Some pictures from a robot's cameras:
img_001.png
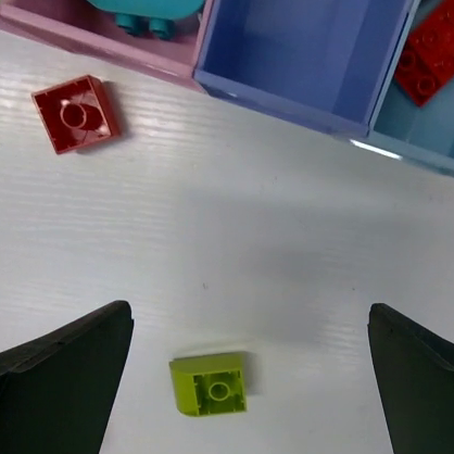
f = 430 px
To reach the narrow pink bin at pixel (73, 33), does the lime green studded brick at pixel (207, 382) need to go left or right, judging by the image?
left

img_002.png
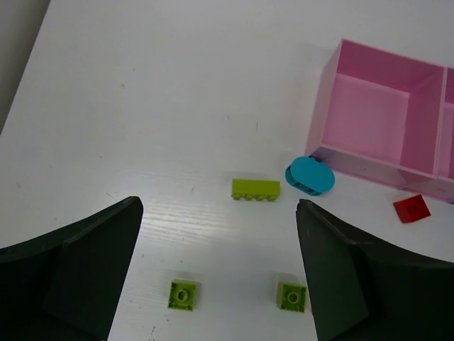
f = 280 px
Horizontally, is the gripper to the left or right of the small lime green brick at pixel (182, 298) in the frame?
right

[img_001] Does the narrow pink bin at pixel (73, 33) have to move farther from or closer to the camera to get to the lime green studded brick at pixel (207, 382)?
farther

